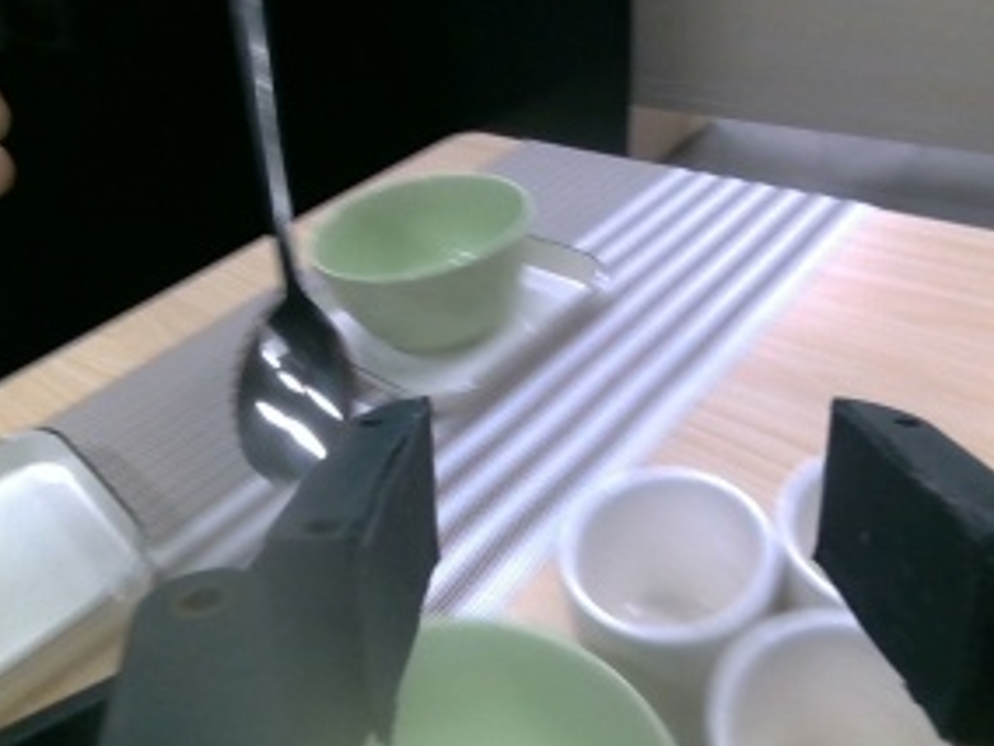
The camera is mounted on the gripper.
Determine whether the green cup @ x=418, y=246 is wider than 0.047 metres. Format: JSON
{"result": true}

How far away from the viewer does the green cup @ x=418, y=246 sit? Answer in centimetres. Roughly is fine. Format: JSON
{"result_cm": 46}

